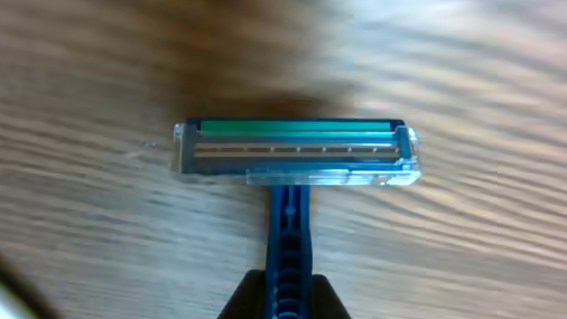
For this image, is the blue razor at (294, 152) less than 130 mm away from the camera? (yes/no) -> yes
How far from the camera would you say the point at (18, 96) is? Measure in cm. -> 8.9 cm
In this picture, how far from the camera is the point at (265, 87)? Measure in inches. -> 3.5 in
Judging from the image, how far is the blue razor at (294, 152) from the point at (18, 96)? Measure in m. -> 0.071 m
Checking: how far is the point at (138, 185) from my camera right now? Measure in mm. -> 101 mm
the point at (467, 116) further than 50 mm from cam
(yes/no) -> yes
